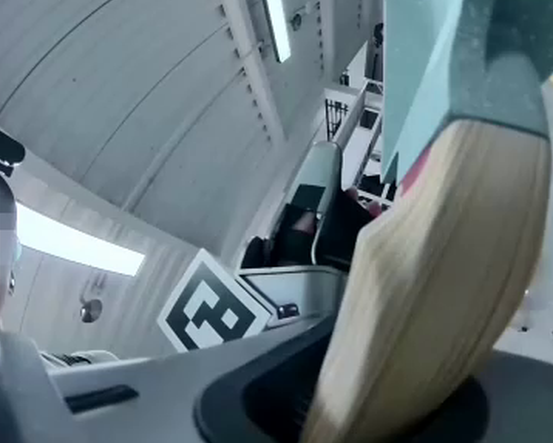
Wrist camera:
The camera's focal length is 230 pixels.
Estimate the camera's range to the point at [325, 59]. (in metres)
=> The camera is 3.830 metres from the point at [325, 59].
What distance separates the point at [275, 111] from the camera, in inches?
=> 120.8 inches.
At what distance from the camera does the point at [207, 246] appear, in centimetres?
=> Somewhere near 334.1 centimetres.
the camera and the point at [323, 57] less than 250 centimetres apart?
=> No
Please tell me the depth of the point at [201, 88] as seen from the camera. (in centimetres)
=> That's 215.9 centimetres.
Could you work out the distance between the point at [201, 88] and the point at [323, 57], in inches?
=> Close to 114.6 inches.
